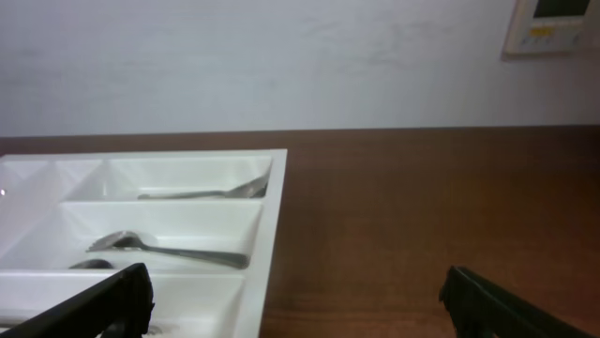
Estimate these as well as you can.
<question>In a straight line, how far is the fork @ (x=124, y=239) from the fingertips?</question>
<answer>Roughly 14.1 in</answer>
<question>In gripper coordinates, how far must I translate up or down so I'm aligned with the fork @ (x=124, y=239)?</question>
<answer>Down 6.6 in</answer>
